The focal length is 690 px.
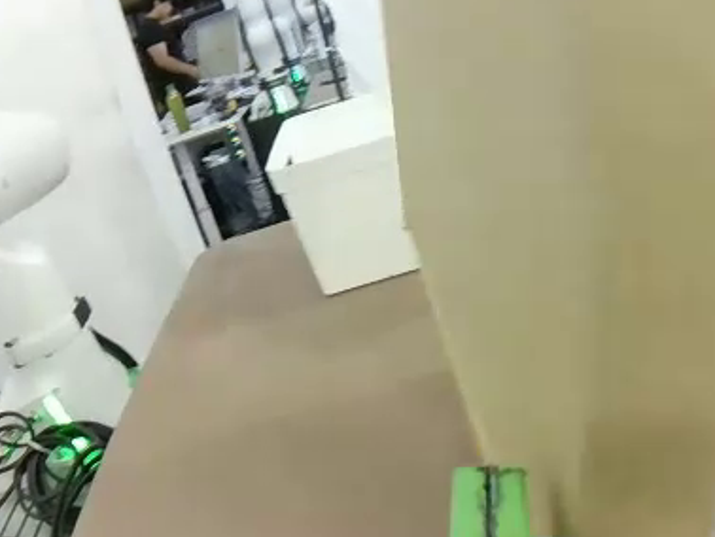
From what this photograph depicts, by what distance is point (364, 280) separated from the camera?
2.081 feet

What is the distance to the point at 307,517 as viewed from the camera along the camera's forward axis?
38.2 centimetres

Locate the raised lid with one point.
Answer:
(611,157)

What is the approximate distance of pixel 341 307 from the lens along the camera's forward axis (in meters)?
0.61

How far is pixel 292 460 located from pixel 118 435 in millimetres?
190

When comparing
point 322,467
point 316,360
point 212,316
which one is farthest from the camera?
point 212,316

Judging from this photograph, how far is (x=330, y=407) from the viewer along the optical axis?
47.6 centimetres

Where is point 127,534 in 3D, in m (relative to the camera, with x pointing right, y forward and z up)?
(-0.155, 0.418, -0.173)

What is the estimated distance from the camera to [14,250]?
76.8cm

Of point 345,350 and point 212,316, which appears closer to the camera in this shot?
point 345,350

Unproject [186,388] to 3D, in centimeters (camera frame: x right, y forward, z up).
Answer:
(-14.9, 57.6, -10.2)

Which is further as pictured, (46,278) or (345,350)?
(46,278)

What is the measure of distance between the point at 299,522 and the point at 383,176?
33.5cm

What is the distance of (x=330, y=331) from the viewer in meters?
0.58

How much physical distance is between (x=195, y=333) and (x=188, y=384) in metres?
0.10

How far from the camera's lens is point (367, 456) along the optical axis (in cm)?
41.4

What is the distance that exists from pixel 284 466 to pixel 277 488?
0.073ft

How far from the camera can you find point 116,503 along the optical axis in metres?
0.45
